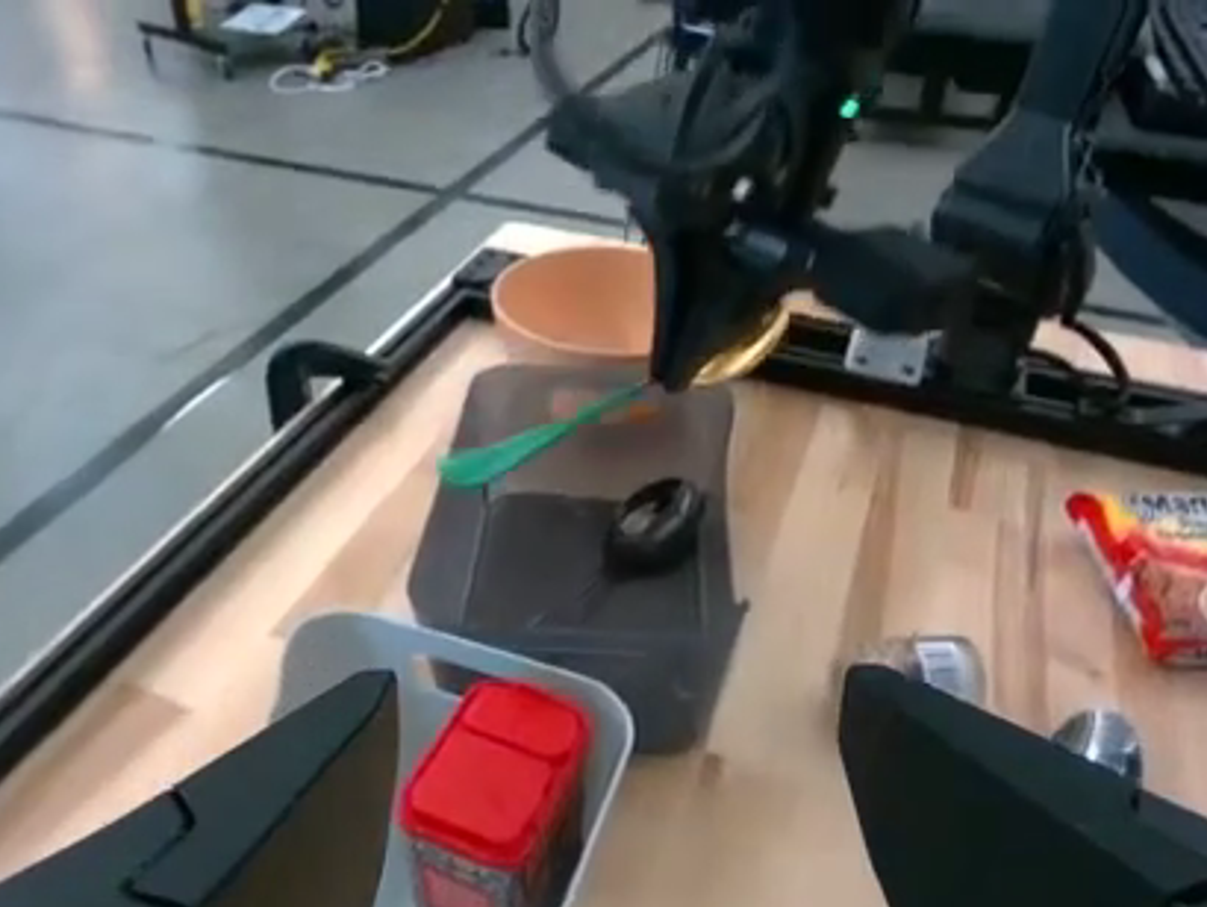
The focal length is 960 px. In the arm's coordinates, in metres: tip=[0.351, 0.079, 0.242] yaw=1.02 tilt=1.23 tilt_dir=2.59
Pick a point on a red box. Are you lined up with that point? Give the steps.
Red box: pixel (490, 817)
Where the gripper would land if it went straight down: below the picture
Offset right in the picture ≈ -0.023 m
Offset up in the picture ≈ 0.102 m
Picture right, in the arm's axes = (cos(yaw), sin(yaw)) = (cos(1.02), sin(1.02)) = (0.523, 0.852)
Picture up, in the arm's axes = (-sin(yaw), cos(yaw)) = (-0.852, 0.523)
Move = offset right × picture right + offset up × picture up = -0.023 × (0.523, 0.852) + 0.102 × (-0.852, 0.523) = (-0.099, 0.034) m
Goal = tip + move = (0.351, 0.079) + (-0.099, 0.034) = (0.252, 0.113) m
Distance to move = √((-0.099)² + 0.034²) = 0.105 m
Lined up (within 0.02 m)? 0.105 ≥ 0.02, so no
